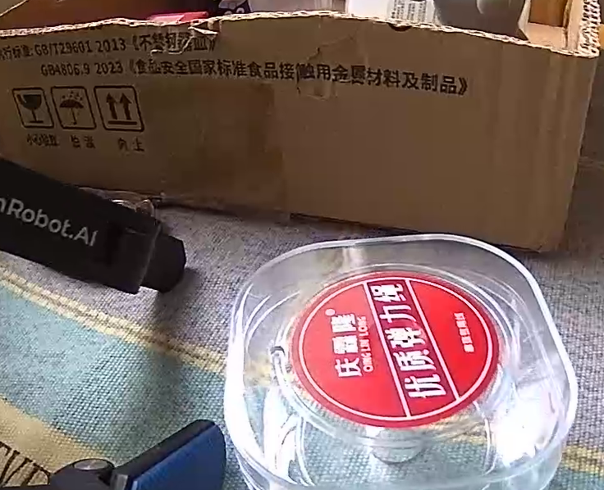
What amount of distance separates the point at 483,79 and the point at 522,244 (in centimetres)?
6.2

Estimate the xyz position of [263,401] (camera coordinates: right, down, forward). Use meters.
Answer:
(-0.008, 0.031, 0.119)

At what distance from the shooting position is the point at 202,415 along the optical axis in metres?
0.168

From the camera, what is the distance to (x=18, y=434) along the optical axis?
0.549 ft

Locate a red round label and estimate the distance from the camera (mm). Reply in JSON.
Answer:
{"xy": [399, 392], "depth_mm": 110}

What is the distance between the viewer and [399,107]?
0.185 m

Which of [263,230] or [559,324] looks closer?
[559,324]

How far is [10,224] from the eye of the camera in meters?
0.125

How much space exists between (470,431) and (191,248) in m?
0.145

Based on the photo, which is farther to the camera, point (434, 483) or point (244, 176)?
point (244, 176)

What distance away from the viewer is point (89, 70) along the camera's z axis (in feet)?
0.714

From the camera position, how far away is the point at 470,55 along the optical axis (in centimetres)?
16.6

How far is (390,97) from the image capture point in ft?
0.601

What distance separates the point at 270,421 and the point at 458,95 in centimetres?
11.2

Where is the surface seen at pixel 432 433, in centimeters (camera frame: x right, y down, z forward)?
(2.3, 3.5, 10.8)

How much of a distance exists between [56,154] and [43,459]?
0.140 metres

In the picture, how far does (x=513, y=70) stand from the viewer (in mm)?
163

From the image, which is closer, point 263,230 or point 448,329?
point 448,329
